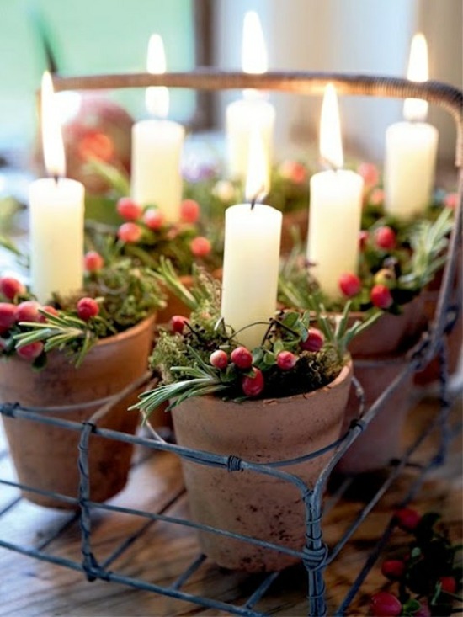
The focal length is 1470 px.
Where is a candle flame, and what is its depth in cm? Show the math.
Location: (51, 130)
Endpoints: (45, 71), (56, 177)
Size in pixels = √((56 − 45)² + (177 − 71)²) = 107 px
True size ≈ 4.6 cm
Depth = focal length × true size ÷ size in pixels = 1470 × 4.6 ÷ 107 = 63.2 cm
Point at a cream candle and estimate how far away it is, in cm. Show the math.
Location: (55, 214)
Endpoints: (47, 72), (59, 293)
Size in pixels = √((59 − 47)² + (293 − 72)²) = 221 px
True size ≈ 9.5 cm
Depth = focal length × true size ÷ size in pixels = 1470 × 9.5 ÷ 221 = 63.2 cm
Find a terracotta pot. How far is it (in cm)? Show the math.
Location: (248, 486)
Endpoints: (216, 562), (349, 364)
Size in pixels = √((349 − 216)² + (562 − 364)²) = 239 px
True size ≈ 9.4 cm
Depth = focal length × true size ÷ size in pixels = 1470 × 9.4 ÷ 239 = 57.8 cm
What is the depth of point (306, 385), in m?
0.57
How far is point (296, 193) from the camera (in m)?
0.82
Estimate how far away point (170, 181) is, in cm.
72.4
